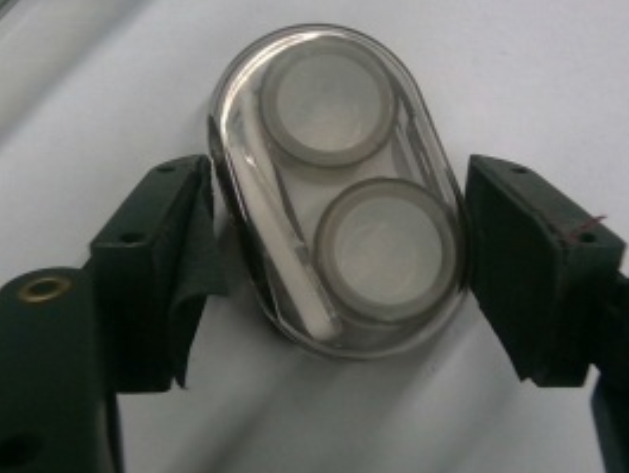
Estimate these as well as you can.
[request] The spot at pixel <41, 112> closer than the spot at pixel <421, 207>? True or false?
[reply] false
[request] Let me know the depth of the spot at pixel <278, 200>.
[reply] 3.3 inches
[request] what depth is the spot at pixel <202, 457> at
[reply] 4.0 inches
[request] Tell me the distance from the camera to the spot at pixel <456, 279>.
[reply] 3.4 inches
[request] What's the camera depth reading for the spot at pixel <162, 172>?
[reply] 3.5 inches
[request] Tell me how far into the scene the spot at pixel <316, 231> sits, measured from the camera.
[reply] 3.3 inches
[request] If you measured straight from the spot at pixel <278, 200> to the spot at pixel <202, 457> with a ruler, what would you get?
[reply] 2.1 inches
